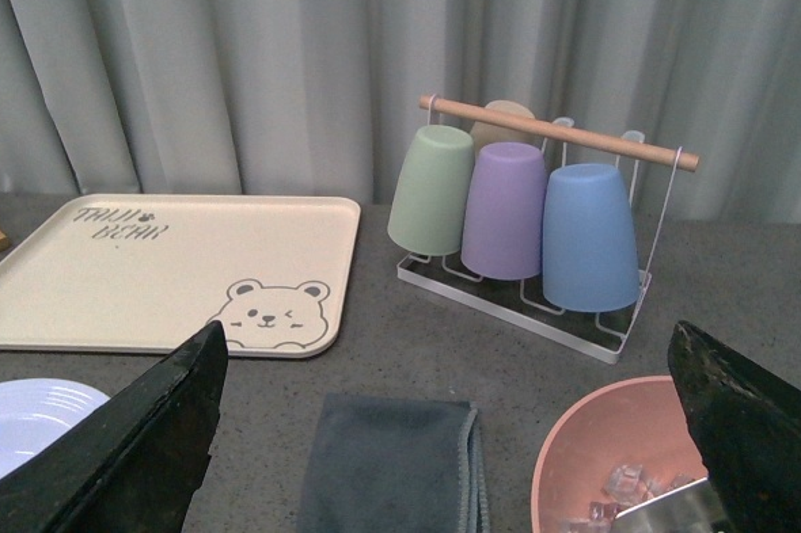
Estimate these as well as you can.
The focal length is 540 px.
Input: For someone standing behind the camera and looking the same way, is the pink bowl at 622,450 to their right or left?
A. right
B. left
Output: A.
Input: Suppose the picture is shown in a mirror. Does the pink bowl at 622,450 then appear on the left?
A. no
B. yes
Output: B.
